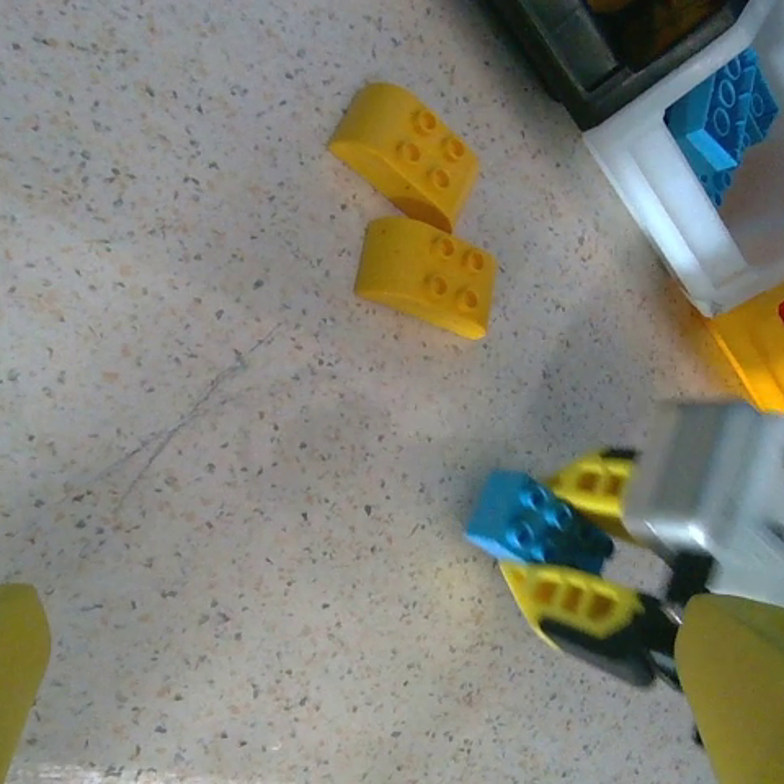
<question>Up or down in my own frame, to aim at the curved yellow brick at (389, 138)? Format: JSON</question>
<answer>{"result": "up"}</answer>
<question>How far is it, along the gripper's heading, from the fingertips to the curved yellow brick at (389, 138)? (Unit: centimetres) Format: JSON</question>
<answer>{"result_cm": 19.0}</answer>
<question>how far left or right do the fingers have to go to be in line with the curved yellow brick at (389, 138)
(Unit: centimetres) Format: JSON Positive means right.</question>
<answer>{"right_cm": 1.0}</answer>
